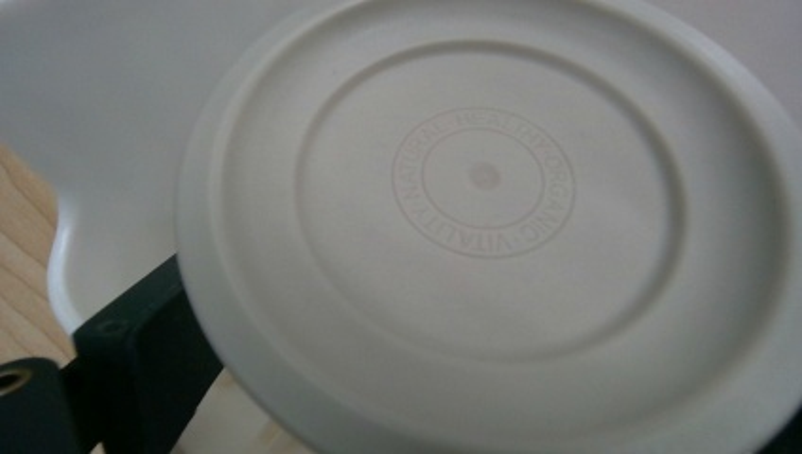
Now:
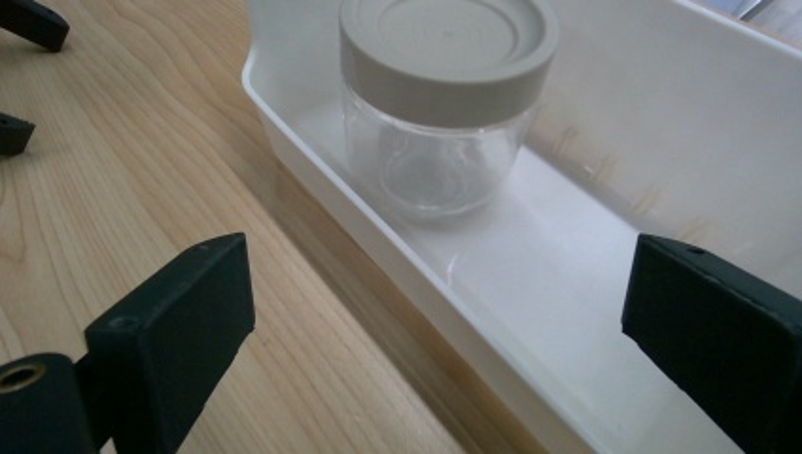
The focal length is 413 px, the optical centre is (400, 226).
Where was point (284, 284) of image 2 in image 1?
out of view
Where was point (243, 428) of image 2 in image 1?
out of view
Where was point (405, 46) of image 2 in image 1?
[386, 270]
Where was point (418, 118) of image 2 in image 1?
out of view
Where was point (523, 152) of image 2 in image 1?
hidden
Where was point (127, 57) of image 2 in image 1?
out of view
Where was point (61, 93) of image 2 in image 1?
out of view
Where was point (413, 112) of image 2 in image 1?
out of view
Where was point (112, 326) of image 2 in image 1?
on the gripper
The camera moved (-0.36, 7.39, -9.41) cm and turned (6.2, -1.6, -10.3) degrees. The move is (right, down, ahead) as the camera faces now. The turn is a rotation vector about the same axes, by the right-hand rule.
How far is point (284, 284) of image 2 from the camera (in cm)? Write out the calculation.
Match in image 1: out of view, so can't triangulate
Depth by eye ≈ 18.2 cm
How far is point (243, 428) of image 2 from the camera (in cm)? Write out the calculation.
Match in image 1: out of view, so can't triangulate
Depth by eye ≈ 14.9 cm
